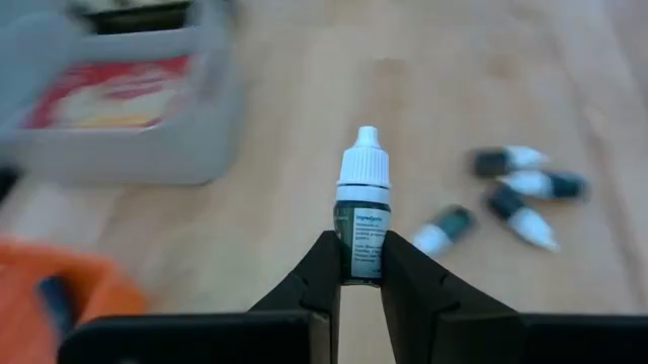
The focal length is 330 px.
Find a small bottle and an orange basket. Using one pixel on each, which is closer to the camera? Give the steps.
Small bottle: at (360, 210), depth: about 9.3 cm
Orange basket: at (106, 296), depth: about 18.0 cm
Depths: 9.3 < 18.0
Answer: small bottle
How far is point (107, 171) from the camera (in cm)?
24.5
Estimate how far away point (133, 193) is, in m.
0.28
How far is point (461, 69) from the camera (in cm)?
30.8
